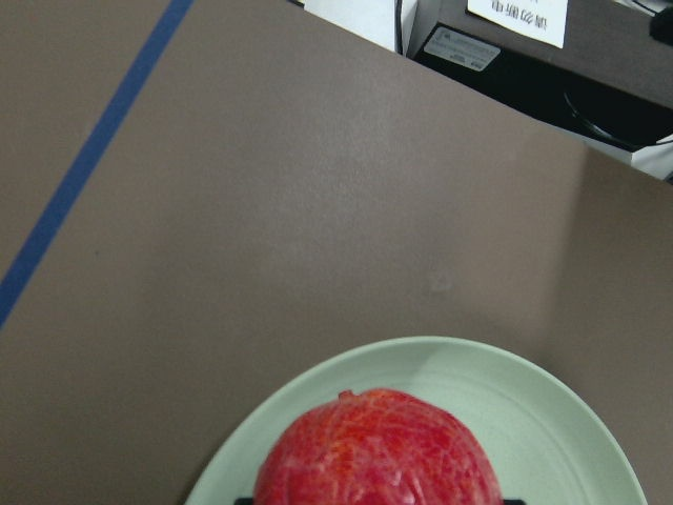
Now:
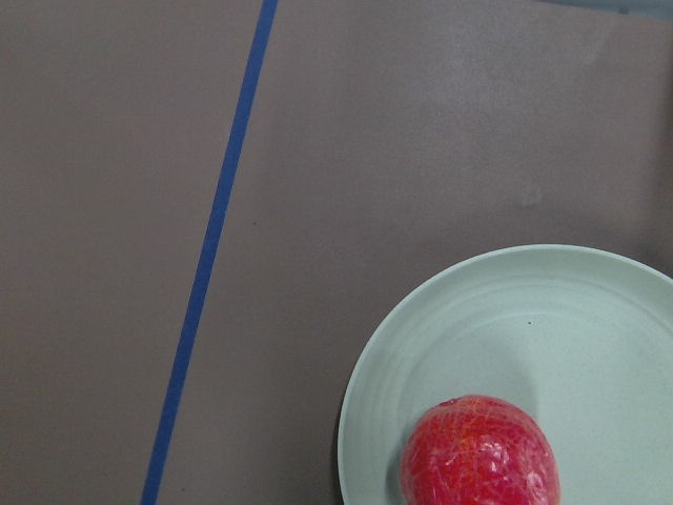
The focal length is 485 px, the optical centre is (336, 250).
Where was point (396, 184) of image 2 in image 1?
[297, 240]
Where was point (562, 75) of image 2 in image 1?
[482, 164]
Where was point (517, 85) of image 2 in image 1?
[439, 164]
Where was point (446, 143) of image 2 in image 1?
[359, 206]
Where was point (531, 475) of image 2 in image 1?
out of view
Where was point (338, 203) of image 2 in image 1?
[221, 248]
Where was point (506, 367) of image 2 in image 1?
hidden
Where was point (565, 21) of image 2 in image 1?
[490, 114]
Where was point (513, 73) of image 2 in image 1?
[437, 150]
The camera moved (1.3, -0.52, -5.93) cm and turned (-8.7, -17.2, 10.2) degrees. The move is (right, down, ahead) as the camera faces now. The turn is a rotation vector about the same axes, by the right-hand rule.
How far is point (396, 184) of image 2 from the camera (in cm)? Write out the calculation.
In image 1: (297, 240)
Lens distortion: small
With the camera's turn undone = (297, 240) rotated by (8.7, 17.2, -10.2) degrees = (436, 158)
Shift in x = 436 − 396 = 40 px
Pixels from centre = 436 − 336 = 100 px
Depth = (focal length × move right − pixels from centre × move ahead) ÷ shift = (485 × 1.3 − 100 × (-5.93)) ÷ 40 = (630.5 − (-593)) ÷ 40 = 1223.5 ÷ 40 = 30.6 cm
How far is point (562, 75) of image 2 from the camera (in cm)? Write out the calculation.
In image 1: (482, 164)
Lens distortion: small
With the camera's turn undone = (482, 164) rotated by (8.7, 17.2, -10.2) degrees = (644, 21)
Shift in x = 644 − 562 = 82 px
Pixels from centre = 644 − 336 = 308 px
Depth = (focal length × move right − pixels from centre × move ahead) ÷ shift = (485 × 1.3 − 308 × (-5.93)) ÷ 82 = (630.5 − (-1826.44)) ÷ 82 = 2456.94 ÷ 82 = 30.0 cm
